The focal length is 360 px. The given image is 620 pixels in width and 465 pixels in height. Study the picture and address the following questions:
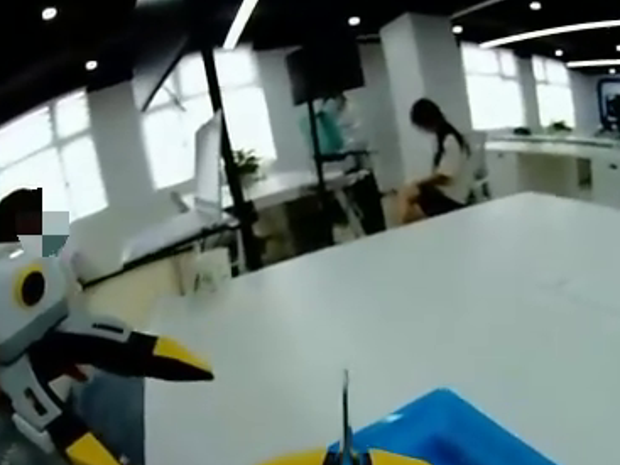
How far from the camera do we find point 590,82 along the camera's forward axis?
483.5 cm

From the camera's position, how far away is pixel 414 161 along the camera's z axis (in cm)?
413.5

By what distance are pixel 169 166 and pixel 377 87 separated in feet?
9.17

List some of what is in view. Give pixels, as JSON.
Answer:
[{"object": "tweezers", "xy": [343, 428]}]

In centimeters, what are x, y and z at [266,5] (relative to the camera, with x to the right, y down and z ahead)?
(-52.0, -244.1, 326.2)

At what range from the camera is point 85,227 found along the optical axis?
371.4 centimetres

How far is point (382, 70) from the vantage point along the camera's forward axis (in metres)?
4.41

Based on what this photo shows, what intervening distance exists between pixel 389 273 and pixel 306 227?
228.8 cm

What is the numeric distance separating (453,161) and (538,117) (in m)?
4.35

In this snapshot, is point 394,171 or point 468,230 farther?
point 394,171

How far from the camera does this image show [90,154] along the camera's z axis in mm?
3623

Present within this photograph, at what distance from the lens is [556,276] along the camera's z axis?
0.47m

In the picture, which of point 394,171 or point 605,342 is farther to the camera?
point 394,171

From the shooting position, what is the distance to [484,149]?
2282 mm

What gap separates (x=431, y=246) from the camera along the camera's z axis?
709mm

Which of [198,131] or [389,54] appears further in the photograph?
[389,54]

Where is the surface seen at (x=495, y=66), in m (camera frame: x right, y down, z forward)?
(2.785, -2.695, 4.612)

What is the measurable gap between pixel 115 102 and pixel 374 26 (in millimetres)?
3305
